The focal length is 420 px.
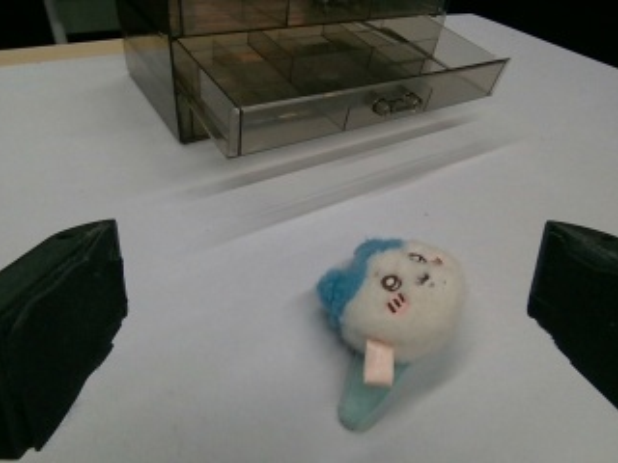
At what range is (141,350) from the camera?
0.172 metres

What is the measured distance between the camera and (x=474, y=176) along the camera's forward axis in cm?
30.1

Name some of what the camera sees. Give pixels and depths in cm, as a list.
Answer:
- fuzzy plush toy (393,298): 17.0 cm

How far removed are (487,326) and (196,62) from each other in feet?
0.691

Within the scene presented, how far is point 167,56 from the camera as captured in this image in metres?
0.254

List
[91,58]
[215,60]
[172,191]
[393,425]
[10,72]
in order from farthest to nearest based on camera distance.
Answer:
[91,58]
[10,72]
[215,60]
[172,191]
[393,425]

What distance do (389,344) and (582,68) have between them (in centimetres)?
52.3

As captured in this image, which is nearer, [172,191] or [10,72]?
[172,191]

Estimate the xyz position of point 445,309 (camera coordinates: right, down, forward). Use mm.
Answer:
(55, 31, 169)

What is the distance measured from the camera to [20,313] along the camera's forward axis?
6.0 cm

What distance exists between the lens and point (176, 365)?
6.64 inches

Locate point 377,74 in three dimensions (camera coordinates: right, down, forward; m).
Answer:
(0.055, -0.128, 0.341)

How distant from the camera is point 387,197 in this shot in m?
0.270

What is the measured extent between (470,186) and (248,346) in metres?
0.195

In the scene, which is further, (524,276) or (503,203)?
(503,203)

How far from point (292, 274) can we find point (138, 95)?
8.65 inches

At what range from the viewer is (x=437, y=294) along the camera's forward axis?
172mm

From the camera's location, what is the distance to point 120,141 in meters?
0.281
